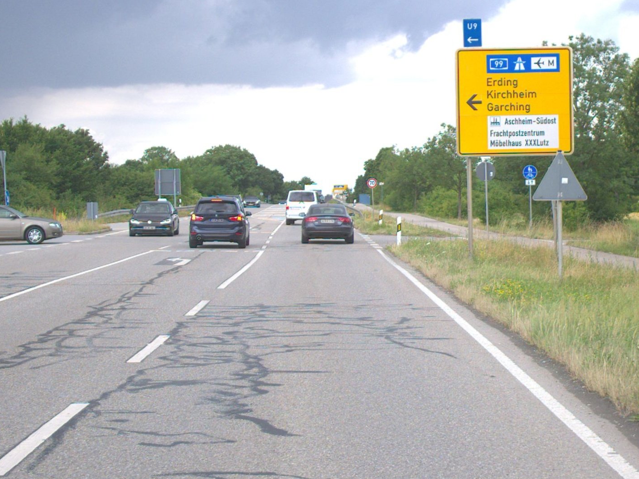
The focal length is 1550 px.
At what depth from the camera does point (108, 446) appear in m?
9.47

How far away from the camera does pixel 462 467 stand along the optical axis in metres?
8.71

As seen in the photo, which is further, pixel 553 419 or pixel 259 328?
pixel 259 328

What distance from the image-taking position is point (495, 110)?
3429cm

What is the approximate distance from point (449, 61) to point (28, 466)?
2642 centimetres

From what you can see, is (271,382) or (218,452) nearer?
(218,452)

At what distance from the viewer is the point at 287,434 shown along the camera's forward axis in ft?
32.9

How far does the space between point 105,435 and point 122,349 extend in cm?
571

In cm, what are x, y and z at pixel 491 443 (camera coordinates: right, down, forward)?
(107, 126, 962)

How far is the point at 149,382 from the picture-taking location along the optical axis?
41.9 feet

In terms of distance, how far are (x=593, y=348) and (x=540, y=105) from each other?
2098 centimetres

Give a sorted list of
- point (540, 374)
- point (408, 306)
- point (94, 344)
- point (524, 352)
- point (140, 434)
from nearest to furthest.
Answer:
point (140, 434) → point (540, 374) → point (524, 352) → point (94, 344) → point (408, 306)

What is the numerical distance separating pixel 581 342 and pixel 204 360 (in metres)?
3.50

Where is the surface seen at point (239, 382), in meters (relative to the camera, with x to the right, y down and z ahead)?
(-0.66, 1.17, 12.80)

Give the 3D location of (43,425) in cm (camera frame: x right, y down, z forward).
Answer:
(-183, 123, 1032)

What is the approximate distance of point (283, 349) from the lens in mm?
15604

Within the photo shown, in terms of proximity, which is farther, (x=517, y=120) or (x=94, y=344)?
(x=517, y=120)

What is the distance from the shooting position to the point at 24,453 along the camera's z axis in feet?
30.2

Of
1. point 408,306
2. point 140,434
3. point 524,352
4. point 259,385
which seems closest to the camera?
point 140,434

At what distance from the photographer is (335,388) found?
12.3 m

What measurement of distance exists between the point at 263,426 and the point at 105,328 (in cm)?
805

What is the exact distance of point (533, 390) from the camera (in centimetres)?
1220

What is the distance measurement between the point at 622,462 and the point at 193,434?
275cm
